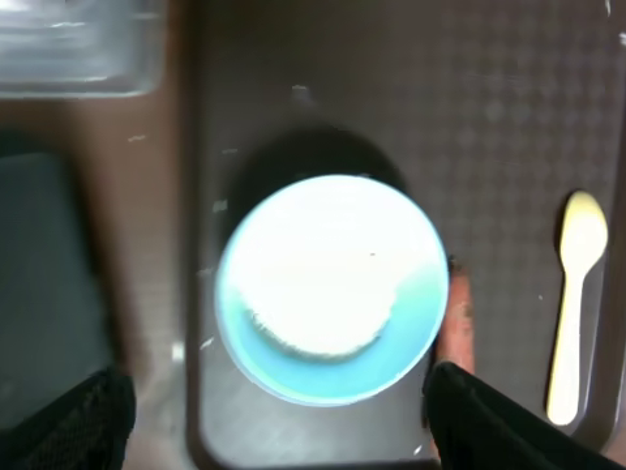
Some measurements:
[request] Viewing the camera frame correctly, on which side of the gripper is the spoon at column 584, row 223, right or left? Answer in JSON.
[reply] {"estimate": "right"}
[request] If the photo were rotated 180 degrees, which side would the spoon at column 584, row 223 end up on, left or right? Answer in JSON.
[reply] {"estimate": "left"}
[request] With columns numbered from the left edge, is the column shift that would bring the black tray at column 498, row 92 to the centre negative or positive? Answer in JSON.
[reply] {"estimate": "negative"}
